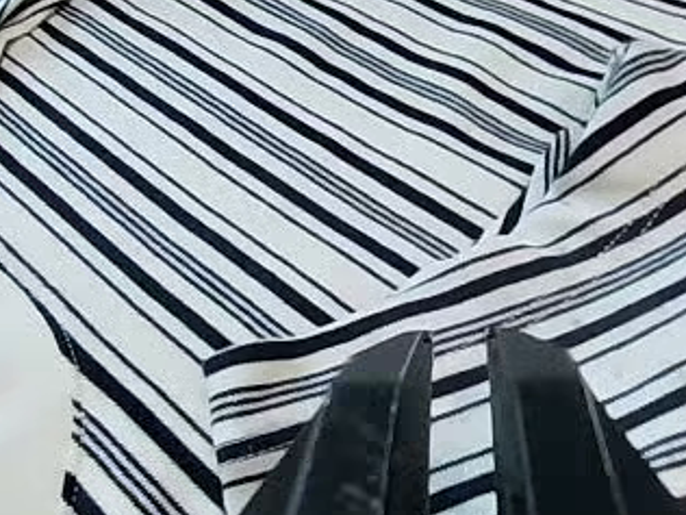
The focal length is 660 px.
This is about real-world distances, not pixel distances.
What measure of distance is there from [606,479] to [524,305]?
0.263 feet

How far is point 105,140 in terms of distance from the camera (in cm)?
22.0

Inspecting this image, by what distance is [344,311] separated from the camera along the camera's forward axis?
6.32 inches

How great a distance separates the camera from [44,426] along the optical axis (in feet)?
0.541

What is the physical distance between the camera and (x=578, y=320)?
13.2 cm

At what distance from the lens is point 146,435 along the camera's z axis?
156 mm

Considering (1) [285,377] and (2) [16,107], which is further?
(2) [16,107]

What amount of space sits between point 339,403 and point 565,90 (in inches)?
5.53

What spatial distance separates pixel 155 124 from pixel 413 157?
83mm

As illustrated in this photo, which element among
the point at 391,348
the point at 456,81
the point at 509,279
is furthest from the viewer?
the point at 456,81

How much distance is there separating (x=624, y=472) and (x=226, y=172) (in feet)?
0.518

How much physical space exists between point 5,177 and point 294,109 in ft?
0.288

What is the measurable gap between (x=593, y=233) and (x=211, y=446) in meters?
0.097

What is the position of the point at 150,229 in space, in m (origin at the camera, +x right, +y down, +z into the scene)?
(-0.051, -0.007, 0.194)

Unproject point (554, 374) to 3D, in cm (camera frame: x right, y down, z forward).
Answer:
(2.5, 1.4, 7.4)

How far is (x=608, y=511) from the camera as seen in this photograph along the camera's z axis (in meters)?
0.057

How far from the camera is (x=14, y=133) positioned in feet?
0.762

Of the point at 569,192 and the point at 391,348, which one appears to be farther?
the point at 569,192

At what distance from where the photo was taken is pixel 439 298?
0.145m

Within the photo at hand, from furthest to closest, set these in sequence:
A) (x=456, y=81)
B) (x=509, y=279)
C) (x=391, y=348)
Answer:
(x=456, y=81), (x=509, y=279), (x=391, y=348)

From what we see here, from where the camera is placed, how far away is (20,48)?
0.843 feet

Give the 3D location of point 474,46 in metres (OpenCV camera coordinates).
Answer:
(0.040, -0.065, 0.203)
